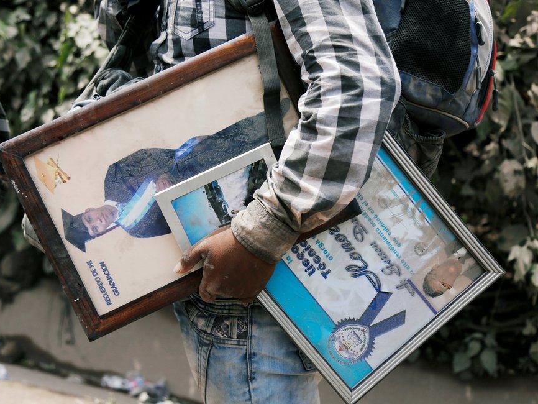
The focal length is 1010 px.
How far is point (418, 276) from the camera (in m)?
1.319
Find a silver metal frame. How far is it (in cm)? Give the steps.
Pixel: (433, 322)
Edge pixels: (329, 382), (456, 214)
Span in pixels = √((456 - 329)² + (382 - 214)²) = 211 px
Physical span ≈ 27.3 cm
Distance from the camera = focal length × physical span / span in pixels = 1010 × 27.3 / 211 = 130.7 cm
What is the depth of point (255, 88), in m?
1.295
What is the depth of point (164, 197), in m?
1.283
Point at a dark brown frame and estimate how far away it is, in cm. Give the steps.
Pixel: (104, 113)
Edge pixels: (52, 265), (273, 23)
Span in pixels = √((273 - 52)² + (265 - 23)²) = 328 px
Physical span ≈ 41.6 cm
Distance from the camera = focal length × physical span / span in pixels = 1010 × 41.6 / 328 = 128.1 cm
